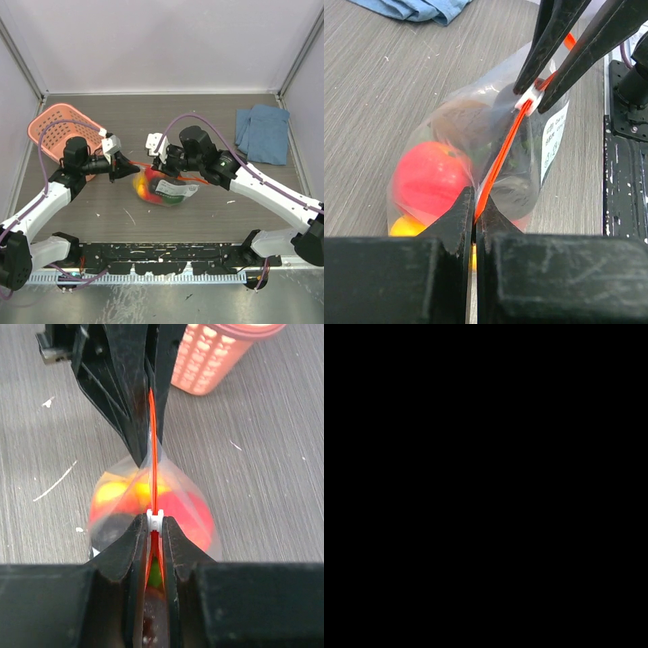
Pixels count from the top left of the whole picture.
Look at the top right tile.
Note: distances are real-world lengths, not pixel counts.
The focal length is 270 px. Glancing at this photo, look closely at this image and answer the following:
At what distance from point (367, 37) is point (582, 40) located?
0.465m

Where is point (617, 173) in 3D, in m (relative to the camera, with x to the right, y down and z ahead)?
(0.206, 0.019, 0.421)

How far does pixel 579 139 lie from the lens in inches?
17.41

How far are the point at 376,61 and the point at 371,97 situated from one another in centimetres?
8.1

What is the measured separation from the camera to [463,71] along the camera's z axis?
1.540 feet

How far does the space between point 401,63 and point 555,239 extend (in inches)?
18.91

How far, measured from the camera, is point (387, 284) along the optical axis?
0.100 feet

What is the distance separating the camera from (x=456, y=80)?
0.456m

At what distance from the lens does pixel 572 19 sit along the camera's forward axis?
0.112 meters

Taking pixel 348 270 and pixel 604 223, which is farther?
pixel 604 223

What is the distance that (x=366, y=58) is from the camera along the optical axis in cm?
44.1

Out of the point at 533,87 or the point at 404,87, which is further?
the point at 404,87

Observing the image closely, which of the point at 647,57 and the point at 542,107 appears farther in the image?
the point at 647,57

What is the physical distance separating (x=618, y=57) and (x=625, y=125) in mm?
196

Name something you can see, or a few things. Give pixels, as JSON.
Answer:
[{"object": "zipper", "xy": [499, 159]}, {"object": "food", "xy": [430, 178]}]

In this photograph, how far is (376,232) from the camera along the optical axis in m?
0.307

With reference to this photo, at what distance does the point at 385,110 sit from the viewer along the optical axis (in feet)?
1.299

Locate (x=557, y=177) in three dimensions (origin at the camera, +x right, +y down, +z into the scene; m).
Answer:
(0.106, 0.023, 0.396)
